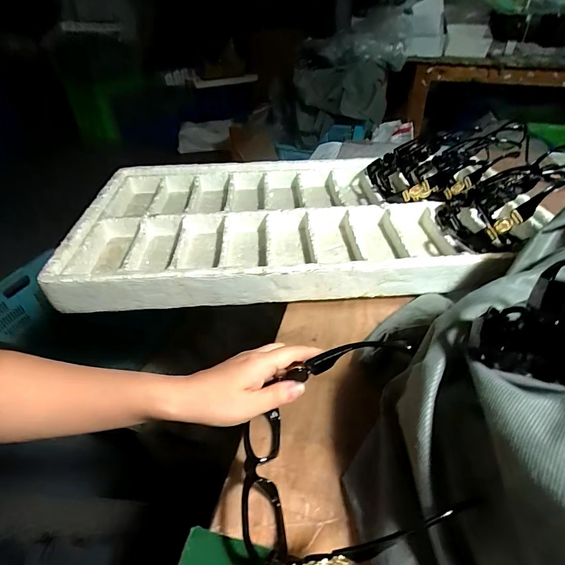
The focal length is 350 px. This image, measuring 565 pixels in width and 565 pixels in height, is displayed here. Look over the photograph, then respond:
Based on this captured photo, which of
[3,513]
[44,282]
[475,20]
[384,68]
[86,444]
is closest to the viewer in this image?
[44,282]

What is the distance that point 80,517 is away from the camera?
0.503 meters

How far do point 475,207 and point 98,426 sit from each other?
0.593 meters

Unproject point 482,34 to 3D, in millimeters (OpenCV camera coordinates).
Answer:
(1136, -1408, 2001)

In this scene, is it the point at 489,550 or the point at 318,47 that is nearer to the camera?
the point at 489,550

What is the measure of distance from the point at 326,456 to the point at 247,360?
0.114 m

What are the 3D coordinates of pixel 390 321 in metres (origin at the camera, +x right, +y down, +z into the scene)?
(0.134, 0.048, 0.435)

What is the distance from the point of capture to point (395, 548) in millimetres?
235

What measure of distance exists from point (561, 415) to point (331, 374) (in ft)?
0.712

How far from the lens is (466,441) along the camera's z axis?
0.236m

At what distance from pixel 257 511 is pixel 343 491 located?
0.073 metres

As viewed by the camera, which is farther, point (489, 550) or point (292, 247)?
point (292, 247)

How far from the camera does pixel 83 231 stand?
1.691 feet

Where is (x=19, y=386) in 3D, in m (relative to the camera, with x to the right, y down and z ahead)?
(-0.218, 0.086, 0.293)

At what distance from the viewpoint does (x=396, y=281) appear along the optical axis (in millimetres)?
454

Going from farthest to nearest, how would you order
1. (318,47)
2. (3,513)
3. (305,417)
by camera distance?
(318,47) → (3,513) → (305,417)

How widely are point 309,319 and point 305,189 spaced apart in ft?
1.122

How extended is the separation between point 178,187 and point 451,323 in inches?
21.91

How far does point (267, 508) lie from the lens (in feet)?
0.959

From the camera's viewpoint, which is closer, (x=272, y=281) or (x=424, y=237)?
(x=272, y=281)

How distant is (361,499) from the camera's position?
0.281 metres

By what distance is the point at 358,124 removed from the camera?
1745 millimetres

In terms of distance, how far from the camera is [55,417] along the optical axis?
0.952ft
